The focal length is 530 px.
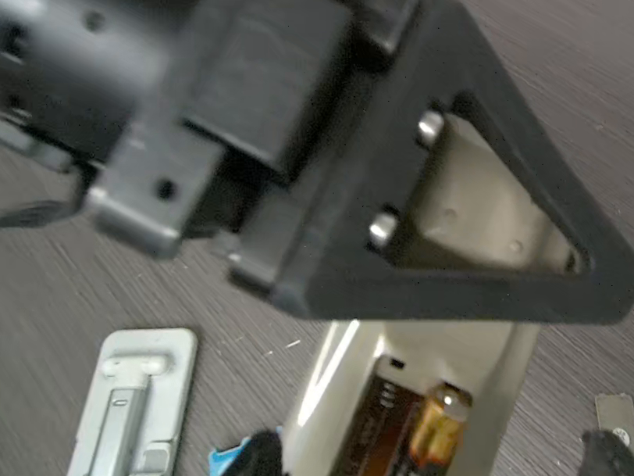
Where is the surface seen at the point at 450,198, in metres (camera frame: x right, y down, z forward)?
(0.032, -0.009, 0.121)

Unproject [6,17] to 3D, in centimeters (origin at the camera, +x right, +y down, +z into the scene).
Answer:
(-5.8, -4.1, 11.2)

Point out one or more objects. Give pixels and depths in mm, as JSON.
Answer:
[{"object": "remote control", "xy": [349, 361], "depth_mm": 124}]

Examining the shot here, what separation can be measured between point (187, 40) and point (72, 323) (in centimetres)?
41.2

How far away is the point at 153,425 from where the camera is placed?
394 millimetres

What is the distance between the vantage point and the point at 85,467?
391 mm

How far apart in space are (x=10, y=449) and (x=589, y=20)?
56.2cm

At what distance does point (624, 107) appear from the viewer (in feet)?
1.335

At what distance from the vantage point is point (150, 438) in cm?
39.2

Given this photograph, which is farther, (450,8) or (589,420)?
(589,420)

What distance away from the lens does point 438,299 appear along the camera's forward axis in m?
0.107

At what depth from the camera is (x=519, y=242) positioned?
0.390 ft

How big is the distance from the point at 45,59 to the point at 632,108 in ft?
1.456

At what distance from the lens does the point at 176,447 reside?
0.394 meters

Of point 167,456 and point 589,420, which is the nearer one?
point 589,420

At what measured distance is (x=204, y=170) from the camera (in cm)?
8.4

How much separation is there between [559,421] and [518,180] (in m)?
0.273

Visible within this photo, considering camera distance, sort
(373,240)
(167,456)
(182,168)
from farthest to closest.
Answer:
(167,456) → (373,240) → (182,168)
